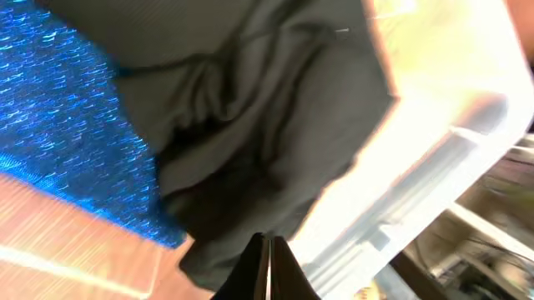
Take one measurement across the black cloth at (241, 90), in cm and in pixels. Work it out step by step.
Physical size ≈ 15.1 cm
Endpoints: (145, 139), (366, 27)
Size in the image = √((366 − 145)² + (139 − 27)²) = 248 px
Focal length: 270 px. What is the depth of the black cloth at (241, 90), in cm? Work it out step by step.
Depth = focal length × physical size / size in the image = 270 × 15.1 / 248 = 16.4 cm
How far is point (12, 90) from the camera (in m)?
0.141
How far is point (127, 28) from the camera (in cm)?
13.2
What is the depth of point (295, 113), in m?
0.157
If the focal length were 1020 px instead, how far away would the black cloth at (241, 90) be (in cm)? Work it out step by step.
Depth = focal length × physical size / size in the image = 1020 × 15.1 / 248 = 62.1 cm
